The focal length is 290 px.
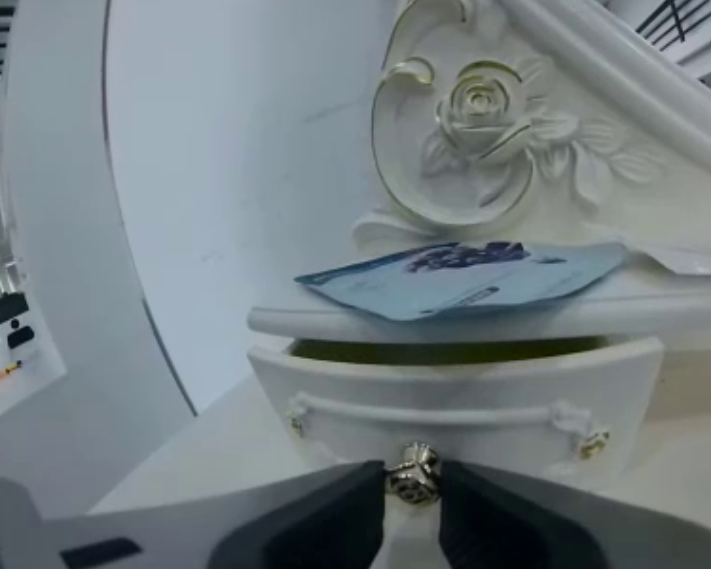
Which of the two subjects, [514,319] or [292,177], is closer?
[514,319]

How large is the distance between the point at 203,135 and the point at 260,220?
0.180 m

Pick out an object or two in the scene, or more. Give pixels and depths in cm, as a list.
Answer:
- drawer (463, 393): 9.1 cm
- metal knob (412, 475): 9.1 cm

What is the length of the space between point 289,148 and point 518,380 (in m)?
0.360

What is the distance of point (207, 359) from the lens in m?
0.611

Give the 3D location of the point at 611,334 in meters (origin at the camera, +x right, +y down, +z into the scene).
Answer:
(0.081, 0.014, 0.068)

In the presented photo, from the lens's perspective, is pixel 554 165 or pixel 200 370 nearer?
pixel 554 165

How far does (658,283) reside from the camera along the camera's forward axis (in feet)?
0.218

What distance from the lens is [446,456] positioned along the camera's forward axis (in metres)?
0.096

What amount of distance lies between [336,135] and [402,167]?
0.462 feet

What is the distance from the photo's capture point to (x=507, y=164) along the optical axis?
169 millimetres

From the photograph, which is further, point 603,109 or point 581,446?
point 603,109

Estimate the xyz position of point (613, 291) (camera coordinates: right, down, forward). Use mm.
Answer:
(84, 0, 72)

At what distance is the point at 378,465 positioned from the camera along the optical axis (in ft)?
0.298

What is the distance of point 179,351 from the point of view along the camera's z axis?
68.2 centimetres

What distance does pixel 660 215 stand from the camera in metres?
0.130

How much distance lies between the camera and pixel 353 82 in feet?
0.938

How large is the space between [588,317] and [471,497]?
6.8cm
